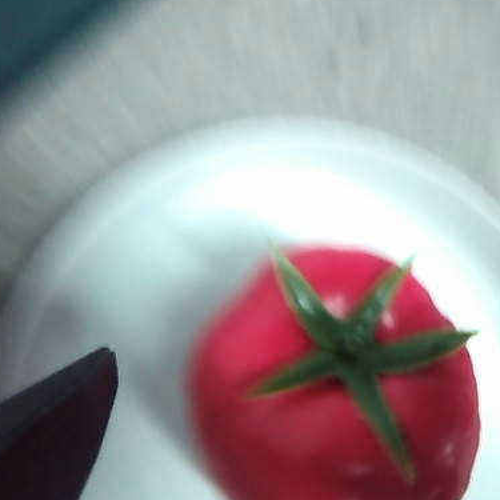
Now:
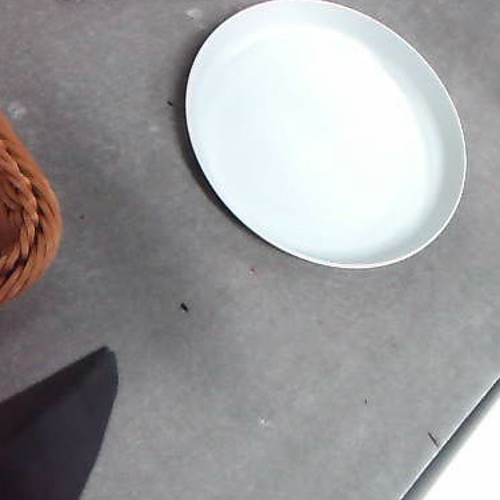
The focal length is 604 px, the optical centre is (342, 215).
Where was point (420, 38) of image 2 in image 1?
[423, 123]
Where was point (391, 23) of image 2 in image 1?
[368, 117]
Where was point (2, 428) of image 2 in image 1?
on the gripper
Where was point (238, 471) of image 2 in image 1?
out of view
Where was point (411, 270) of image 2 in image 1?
out of view
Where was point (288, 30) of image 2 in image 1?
[188, 215]
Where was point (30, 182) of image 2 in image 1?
out of view
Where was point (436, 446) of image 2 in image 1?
out of view
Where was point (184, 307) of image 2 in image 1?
out of view
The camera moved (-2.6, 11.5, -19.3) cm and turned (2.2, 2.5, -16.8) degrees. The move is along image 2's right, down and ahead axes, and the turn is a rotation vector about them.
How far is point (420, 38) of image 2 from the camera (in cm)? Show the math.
Same point in image 1: (423, 123)
Lens distortion: small
With the camera's turn undone = (423, 123) rotated by (-2.2, -2.5, 16.8) degrees = (416, 170)
Shift in y = 170 - 38 = 132 px
Pixels from centre = 170 - 215 = -45 px
Depth = (focal length * move down - pixels from centre * move ahead) / shift = (604 * 11.5 - (-45) * (-19.3)) / 132 = (6946 - 868.5) / 132 = 6077.5 / 132 = 46.0 cm
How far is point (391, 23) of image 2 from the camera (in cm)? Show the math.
Same point in image 1: (368, 117)
Lens distortion: small
With the camera's turn undone = (368, 117) rotated by (-2.2, -2.5, 16.8) degrees = (366, 148)
Shift in y = 148 - 23 = 125 px
Pixels from centre = 148 - 215 = -67 px
Depth = (focal length * move down - pixels from centre * move ahead) / shift = (604 * 11.5 - (-67) * (-19.3)) / 125 = (6946 - 1293.1) / 125 = 5652.9 / 125 = 45.2 cm
